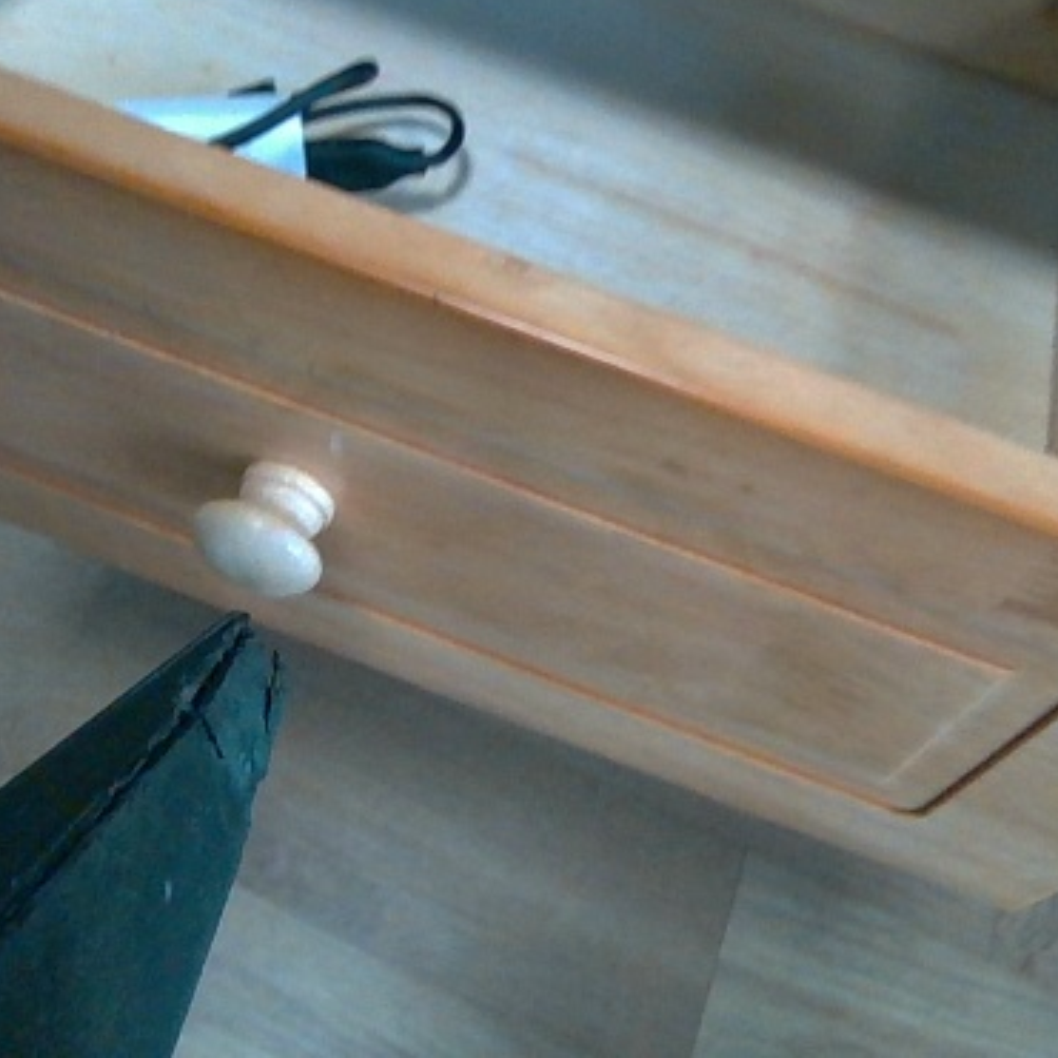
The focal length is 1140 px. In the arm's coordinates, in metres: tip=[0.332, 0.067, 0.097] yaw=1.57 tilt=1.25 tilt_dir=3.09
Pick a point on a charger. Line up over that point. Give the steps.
Charger: at (232, 124)
Spot straight below the gripper: (520, 1027)
Error right in the picture: about -0.095 m
Error up in the picture: about 0.199 m
Picture right, in the arm's axes = (cos(yaw), sin(yaw)) = (cos(1.57), sin(1.57)) = (0.001, 1.000)
Picture up, in the arm's axes = (-sin(yaw), cos(yaw)) = (-1.000, 0.001)
Move = error right * picture right + error up * picture up = -0.095 * (0.001, 1.000) + 0.199 * (-1.000, 0.001) = (-0.199, -0.095) m
Goal = tip + move = (0.332, 0.067) + (-0.199, -0.095) = (0.133, -0.028) m
Distance to move = sqrt((-0.199)^2 + (-0.095)^2) = 0.221 m
Lined up before the move (within 0.02 m)? 0.221 >= 0.02, so no
